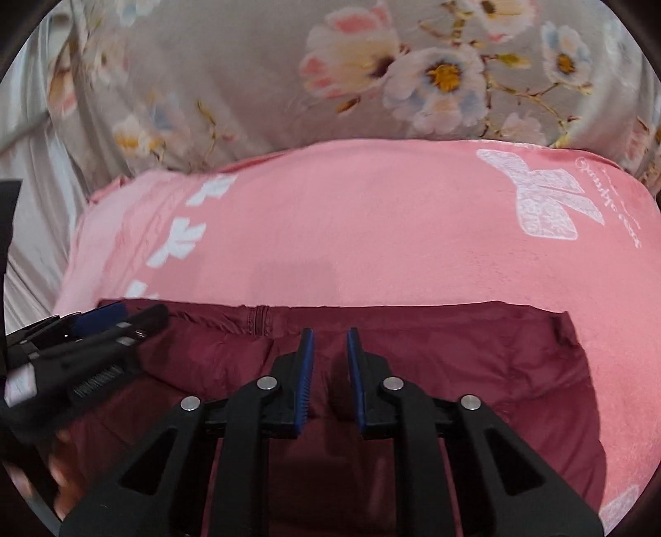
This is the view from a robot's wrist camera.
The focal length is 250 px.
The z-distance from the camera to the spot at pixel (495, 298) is 204 mm.
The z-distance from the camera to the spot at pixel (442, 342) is 149 mm.
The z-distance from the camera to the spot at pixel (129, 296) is 303 mm.
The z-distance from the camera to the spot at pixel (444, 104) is 381 mm.
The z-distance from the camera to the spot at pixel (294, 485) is 89 mm.
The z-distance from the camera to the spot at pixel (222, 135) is 464 mm.
